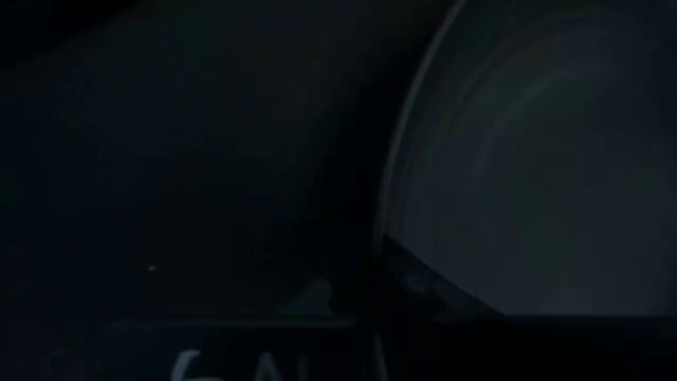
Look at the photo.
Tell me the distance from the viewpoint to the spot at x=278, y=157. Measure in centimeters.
12 centimeters.
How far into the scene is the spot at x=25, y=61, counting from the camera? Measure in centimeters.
10 centimeters.
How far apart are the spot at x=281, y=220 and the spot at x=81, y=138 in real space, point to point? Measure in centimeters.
7 centimeters.
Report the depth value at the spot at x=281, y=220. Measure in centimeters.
12 centimeters.
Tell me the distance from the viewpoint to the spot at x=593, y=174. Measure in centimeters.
15 centimeters.
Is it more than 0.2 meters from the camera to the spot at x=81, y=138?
No.
